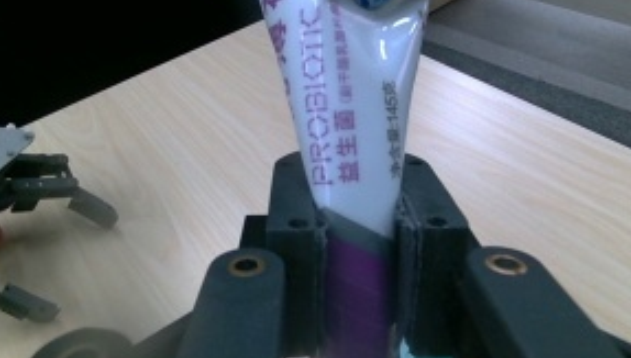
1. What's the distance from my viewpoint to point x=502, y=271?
2.8 in
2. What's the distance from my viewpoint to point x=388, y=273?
3.4 in
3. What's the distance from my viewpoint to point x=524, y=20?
74.3 in
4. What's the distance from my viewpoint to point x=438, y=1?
84.2 in
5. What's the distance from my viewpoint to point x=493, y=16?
77.0 in
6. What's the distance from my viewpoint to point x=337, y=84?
3.0 in
